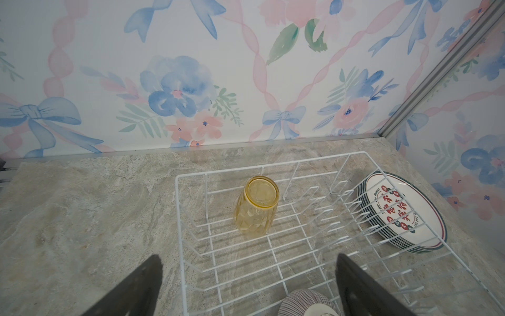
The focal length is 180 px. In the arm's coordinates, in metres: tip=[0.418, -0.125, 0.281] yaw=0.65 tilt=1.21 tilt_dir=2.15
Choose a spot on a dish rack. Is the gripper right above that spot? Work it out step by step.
Dish rack: pixel (241, 272)
Spot straight below the gripper: (218, 313)
Error right in the picture ≈ 0.036 m
Error up in the picture ≈ 0.056 m
Picture right, in the arm's axes = (cos(yaw), sin(yaw)) = (cos(0.65), sin(0.65)) = (0.796, 0.605)
Picture up, in the arm's axes = (-sin(yaw), cos(yaw)) = (-0.605, 0.796)
Move = error right * picture right + error up * picture up = 0.036 * (0.796, 0.605) + 0.056 * (-0.605, 0.796) = (-0.005, 0.066) m
Goal = tip + move = (0.418, -0.125) + (-0.005, 0.066) = (0.413, -0.059) m
Length of the move = sqrt((-0.005)^2 + 0.066^2) = 0.066 m
Lined up (within 0.02 m)? 0.066 >= 0.02, so no
